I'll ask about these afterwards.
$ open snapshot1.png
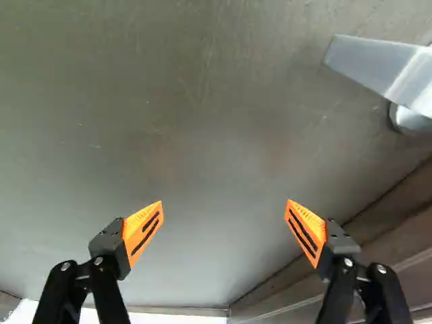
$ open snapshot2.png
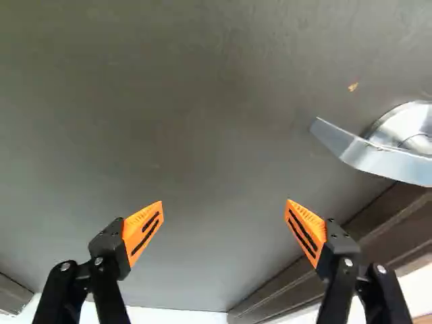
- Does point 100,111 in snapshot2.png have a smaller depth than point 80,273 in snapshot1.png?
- Nope
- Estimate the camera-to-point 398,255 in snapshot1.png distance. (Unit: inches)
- 7.1 in
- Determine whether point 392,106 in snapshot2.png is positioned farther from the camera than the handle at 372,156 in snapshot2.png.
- Yep
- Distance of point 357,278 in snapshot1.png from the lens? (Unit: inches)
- 3.9 in
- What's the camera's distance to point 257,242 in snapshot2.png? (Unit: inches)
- 13.2 in
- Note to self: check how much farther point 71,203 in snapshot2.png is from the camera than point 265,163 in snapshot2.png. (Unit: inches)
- 2.3 in
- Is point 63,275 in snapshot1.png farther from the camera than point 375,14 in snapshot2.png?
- Nope
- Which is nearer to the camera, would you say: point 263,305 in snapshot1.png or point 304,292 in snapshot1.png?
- Point 304,292 in snapshot1.png
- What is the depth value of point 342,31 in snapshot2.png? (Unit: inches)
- 4.9 in
